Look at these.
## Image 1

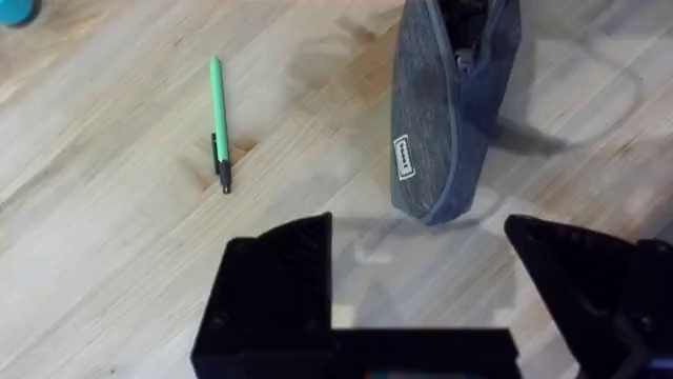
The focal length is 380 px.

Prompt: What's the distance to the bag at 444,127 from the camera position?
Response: Roughly 29.1 centimeters from the viewpoint.

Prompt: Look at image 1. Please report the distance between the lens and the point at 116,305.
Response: I'd estimate 37.6 centimeters.

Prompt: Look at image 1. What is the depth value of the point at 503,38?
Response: 32.1 centimeters, roughly.

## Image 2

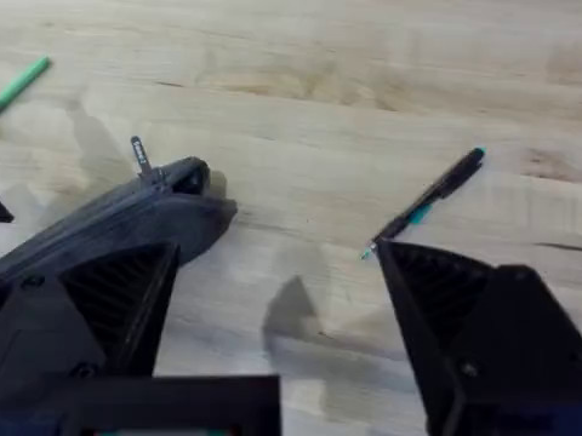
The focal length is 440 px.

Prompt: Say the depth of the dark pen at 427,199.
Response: Approximately 40.0 centimeters.

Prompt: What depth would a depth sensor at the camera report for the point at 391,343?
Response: The camera is 38.4 centimeters from the point at 391,343.

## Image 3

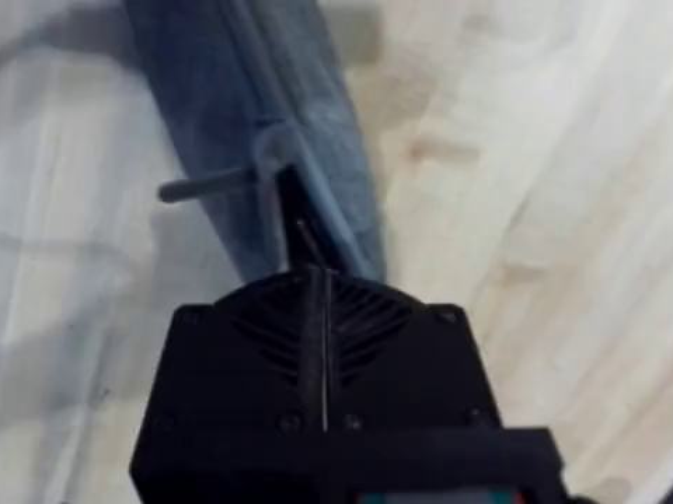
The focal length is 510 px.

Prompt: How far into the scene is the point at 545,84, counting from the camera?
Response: 30.7 centimeters.

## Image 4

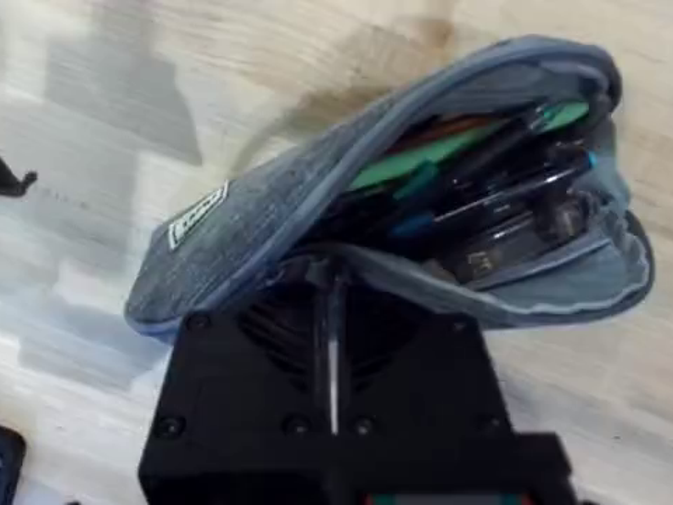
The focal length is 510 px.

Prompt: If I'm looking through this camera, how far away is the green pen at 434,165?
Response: 21.6 centimeters or so.

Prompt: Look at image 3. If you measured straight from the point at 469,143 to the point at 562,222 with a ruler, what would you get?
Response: roughly 9.4 centimeters

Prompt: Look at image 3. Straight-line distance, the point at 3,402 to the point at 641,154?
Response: I get 44.4 centimeters.

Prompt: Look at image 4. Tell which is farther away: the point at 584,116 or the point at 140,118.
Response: The point at 140,118 is more distant.

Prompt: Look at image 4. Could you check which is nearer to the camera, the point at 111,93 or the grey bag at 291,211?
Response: It looks like the grey bag at 291,211 is nearer.

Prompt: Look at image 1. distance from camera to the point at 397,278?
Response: 36.2 centimeters or so.

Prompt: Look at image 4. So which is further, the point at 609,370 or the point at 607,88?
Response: Probably the point at 609,370.

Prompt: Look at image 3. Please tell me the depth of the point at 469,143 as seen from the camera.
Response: 31.3 centimeters from the camera.

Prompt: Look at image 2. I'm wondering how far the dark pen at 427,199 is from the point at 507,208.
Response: My estimate is 6.9 centimeters.

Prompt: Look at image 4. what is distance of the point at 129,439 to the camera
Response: I'd estimate 30.5 centimeters.

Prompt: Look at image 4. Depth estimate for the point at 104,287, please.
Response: That's 28.4 centimeters.

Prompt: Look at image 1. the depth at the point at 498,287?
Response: Looks like 35.5 centimeters.

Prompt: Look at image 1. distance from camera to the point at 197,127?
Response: Around 39.7 centimeters.

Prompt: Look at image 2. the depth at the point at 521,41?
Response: Roughly 42.7 centimeters from the viewpoint.

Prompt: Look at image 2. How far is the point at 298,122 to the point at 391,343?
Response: 22.2 centimeters or so.

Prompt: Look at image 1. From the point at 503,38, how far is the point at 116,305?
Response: Estimated: 43.2 centimeters.

